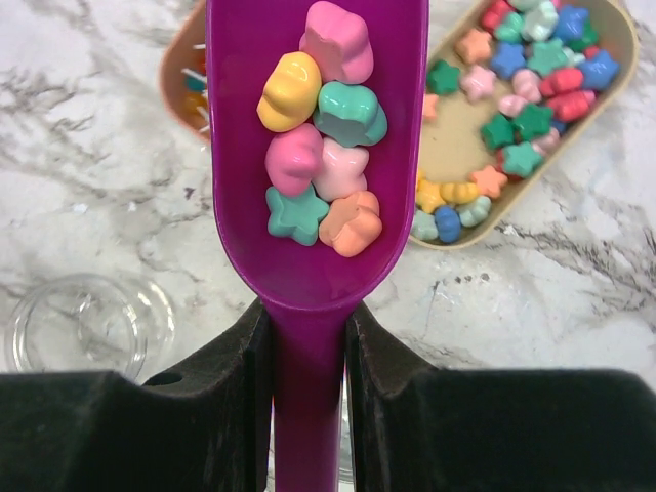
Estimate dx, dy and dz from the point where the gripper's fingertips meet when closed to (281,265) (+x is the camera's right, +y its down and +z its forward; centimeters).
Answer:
(-1.0, -1.4, -2.1)

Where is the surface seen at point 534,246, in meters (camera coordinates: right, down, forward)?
(0.144, -0.002, 0.284)

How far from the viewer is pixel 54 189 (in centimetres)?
30.8

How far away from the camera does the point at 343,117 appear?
117mm

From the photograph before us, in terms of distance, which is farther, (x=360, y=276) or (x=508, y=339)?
(x=508, y=339)

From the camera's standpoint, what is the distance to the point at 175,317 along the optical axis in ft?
0.986

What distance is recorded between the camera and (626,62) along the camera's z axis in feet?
0.801

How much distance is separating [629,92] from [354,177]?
0.266 m

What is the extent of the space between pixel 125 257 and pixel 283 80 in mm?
246

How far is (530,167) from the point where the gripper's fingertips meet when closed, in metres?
0.181

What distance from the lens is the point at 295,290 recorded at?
12.0 cm

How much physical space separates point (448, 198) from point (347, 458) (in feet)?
0.654

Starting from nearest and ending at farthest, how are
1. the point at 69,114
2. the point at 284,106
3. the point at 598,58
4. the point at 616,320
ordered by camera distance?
the point at 284,106 < the point at 598,58 < the point at 616,320 < the point at 69,114

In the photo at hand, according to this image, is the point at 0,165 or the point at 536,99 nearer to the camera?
the point at 536,99

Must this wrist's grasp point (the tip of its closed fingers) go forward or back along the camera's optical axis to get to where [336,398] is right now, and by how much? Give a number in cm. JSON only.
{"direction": "back", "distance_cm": 2.2}

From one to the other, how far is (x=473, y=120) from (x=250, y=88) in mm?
209

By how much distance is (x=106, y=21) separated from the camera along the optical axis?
0.307 metres

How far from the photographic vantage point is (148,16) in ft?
0.999

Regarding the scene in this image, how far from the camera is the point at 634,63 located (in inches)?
9.45

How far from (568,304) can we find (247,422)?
27.3 centimetres

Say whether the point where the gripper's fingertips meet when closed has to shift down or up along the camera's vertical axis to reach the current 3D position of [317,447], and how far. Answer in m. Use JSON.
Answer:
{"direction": "down", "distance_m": 0.044}

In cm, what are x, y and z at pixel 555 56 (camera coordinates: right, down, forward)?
(14.4, -12.3, 25.5)

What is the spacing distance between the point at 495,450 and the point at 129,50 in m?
0.363

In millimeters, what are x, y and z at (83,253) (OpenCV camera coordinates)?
(-190, 4, 306)

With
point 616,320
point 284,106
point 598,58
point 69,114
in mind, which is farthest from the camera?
point 69,114

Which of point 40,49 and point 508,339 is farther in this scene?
point 40,49

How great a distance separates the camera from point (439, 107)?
28.2cm
